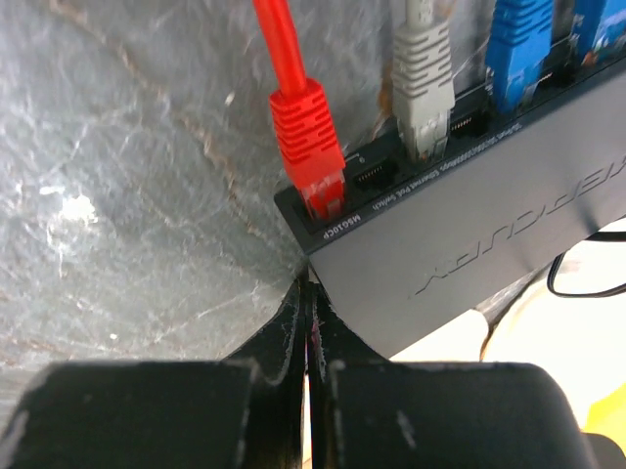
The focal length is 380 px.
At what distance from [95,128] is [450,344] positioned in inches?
9.03

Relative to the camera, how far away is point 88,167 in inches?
3.37

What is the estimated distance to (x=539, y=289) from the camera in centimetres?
26.3

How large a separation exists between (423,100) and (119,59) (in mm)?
67

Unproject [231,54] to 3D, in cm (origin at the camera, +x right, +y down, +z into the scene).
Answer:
(-1.7, -3.9, 8.3)

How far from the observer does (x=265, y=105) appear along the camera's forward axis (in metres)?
0.09

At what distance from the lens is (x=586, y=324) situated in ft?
0.94

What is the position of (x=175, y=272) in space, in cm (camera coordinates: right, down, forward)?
(-4.2, 1.1, 11.9)

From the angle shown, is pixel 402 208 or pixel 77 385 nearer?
pixel 77 385

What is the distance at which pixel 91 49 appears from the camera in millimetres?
71

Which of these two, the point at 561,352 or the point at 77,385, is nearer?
the point at 77,385

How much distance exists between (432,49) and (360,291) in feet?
0.24

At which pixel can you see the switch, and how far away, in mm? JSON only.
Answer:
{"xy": [469, 225], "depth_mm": 123}

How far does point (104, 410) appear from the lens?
0.03m

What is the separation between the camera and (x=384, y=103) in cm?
10.9

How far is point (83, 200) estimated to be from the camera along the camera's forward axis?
0.09 metres

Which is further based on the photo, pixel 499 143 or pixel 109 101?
pixel 499 143

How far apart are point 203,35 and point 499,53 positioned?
0.07 meters
